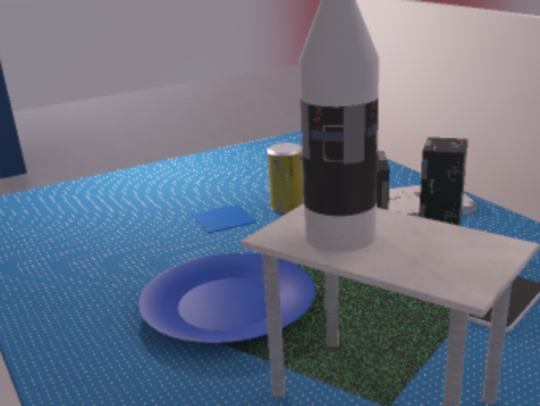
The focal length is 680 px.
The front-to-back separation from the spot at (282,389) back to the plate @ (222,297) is 223 mm.
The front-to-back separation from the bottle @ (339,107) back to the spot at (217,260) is 464 mm.
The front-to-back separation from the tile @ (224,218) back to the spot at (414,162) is 371 mm.
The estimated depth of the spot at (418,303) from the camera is 971 mm.
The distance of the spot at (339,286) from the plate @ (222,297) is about 181 mm.
